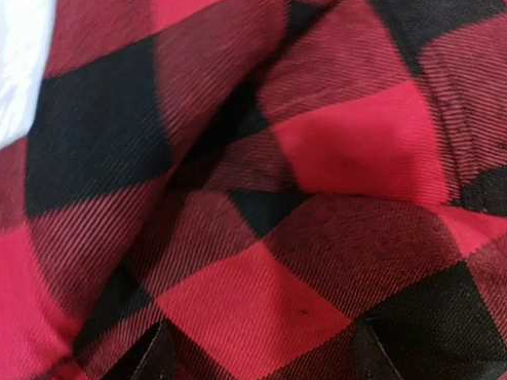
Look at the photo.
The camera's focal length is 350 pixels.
In the end effector's frame, what is the left/right and up/down move toward the plaid shirt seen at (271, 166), in centimeters? Roughly is fine.
Answer: 0 centimetres right, then 4 centimetres up
Find the depth of the plaid shirt. Use centimeters. Roughly is fine.
Answer: about 10 centimetres
